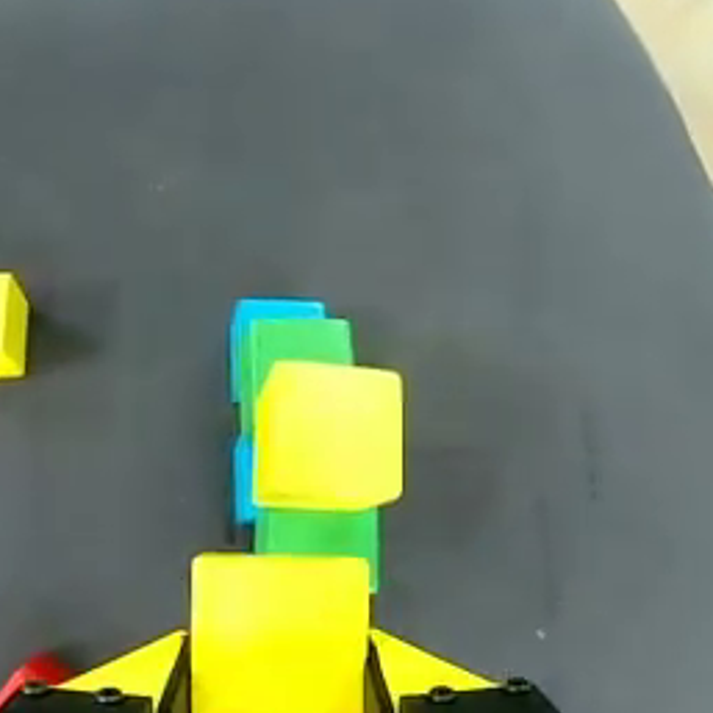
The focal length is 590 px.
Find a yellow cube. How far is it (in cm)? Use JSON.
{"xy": [325, 417], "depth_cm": 12.9}
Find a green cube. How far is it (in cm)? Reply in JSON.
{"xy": [276, 337], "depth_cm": 16.0}
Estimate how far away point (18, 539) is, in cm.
18.9
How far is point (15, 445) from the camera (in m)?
0.196
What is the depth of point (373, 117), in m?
0.263
